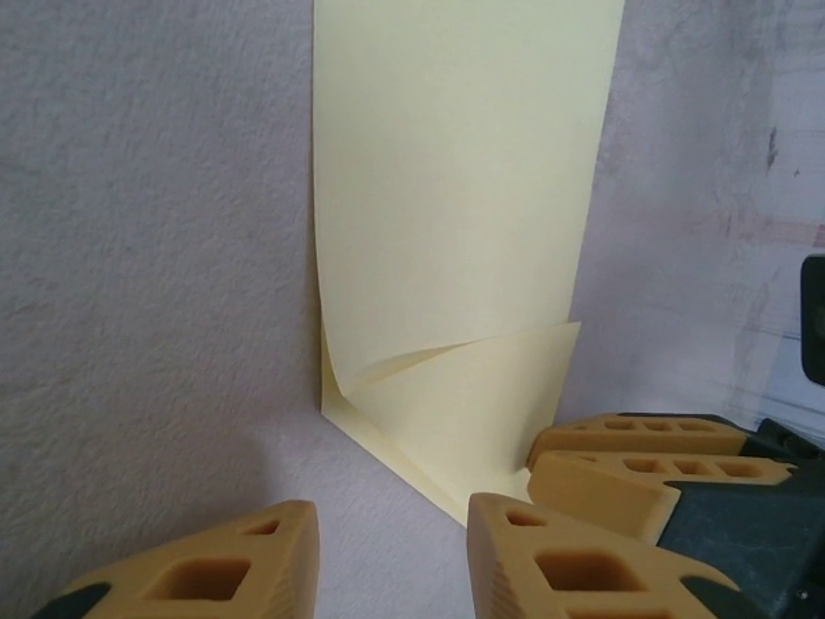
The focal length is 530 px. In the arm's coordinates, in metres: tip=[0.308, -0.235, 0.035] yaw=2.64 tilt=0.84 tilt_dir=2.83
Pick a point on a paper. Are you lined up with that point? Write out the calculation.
Paper: at (460, 108)
Where the gripper would land if lowered straight down: (320, 477)
Gap right in the image: about 0.038 m
Gap up in the image: about 0.070 m
Image right, in the arm's axes = (cos(yaw), sin(yaw)) = (cos(2.64), sin(2.64)) = (-0.877, 0.481)
Image up, in the arm's axes = (-sin(yaw), cos(yaw)) = (-0.481, -0.877)
Move = gap right * image right + gap up * image up = 0.038 * (-0.877, 0.481) + 0.070 * (-0.481, -0.877) = (-0.067, -0.043) m
Goal = tip + move = (0.308, -0.235) + (-0.067, -0.043) = (0.241, -0.278) m
Length of the move = sqrt((-0.067)^2 + (-0.043)^2) = 0.080 m
Lined up (within 0.02 m)? 0.080 >= 0.02, so no
